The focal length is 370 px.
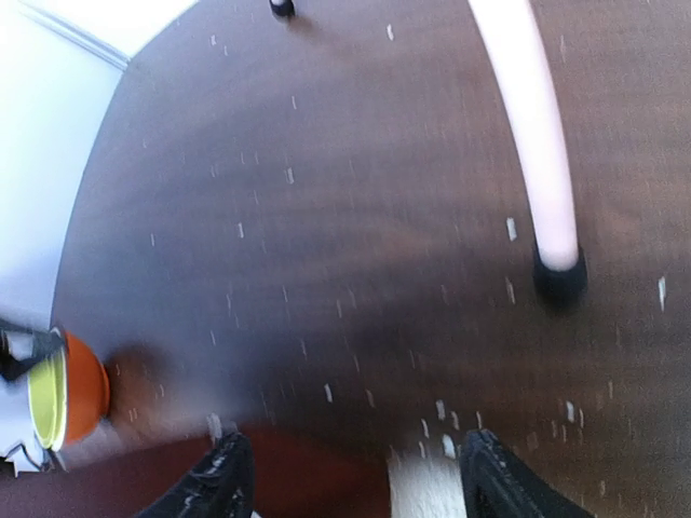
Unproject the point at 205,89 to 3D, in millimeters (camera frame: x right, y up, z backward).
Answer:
(-140, 162, -312)

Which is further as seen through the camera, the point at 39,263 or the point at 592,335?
the point at 39,263

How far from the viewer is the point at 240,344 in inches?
7.95

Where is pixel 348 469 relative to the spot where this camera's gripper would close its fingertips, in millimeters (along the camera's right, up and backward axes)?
(-3, -43, -57)

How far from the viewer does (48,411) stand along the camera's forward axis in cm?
20.6

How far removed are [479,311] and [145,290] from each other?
0.873 feet

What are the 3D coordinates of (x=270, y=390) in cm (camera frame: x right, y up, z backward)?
(-4.2, -7.1, -18.2)

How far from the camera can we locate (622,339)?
105 mm

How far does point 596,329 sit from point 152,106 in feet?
1.60

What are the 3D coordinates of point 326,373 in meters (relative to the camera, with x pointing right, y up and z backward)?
(-0.011, -0.056, -0.167)

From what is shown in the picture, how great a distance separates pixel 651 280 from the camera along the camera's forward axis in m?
0.10

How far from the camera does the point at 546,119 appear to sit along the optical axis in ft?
0.24

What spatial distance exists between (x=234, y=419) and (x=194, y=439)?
46mm

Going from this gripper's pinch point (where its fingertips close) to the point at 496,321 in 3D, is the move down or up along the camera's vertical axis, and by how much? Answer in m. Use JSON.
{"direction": "up", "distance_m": 0.030}

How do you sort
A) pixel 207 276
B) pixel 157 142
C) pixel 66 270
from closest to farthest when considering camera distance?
pixel 207 276
pixel 157 142
pixel 66 270

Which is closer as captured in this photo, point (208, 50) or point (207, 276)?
point (207, 276)

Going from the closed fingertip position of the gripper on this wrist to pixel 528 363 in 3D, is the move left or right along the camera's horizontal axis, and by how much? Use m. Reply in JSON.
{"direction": "right", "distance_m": 0.065}

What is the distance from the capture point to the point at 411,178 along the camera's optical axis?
0.553ft

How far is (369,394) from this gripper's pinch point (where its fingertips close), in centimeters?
6.2

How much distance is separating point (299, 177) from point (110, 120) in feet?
1.66

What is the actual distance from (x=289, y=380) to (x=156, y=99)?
39.5 centimetres

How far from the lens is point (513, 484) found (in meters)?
0.06

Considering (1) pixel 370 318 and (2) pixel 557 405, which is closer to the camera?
(2) pixel 557 405

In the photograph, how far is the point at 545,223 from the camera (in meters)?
0.10

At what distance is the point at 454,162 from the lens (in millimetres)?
159

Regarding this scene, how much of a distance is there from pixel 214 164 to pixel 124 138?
272 mm

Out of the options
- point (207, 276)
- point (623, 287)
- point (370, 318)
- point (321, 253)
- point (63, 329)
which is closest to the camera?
point (623, 287)
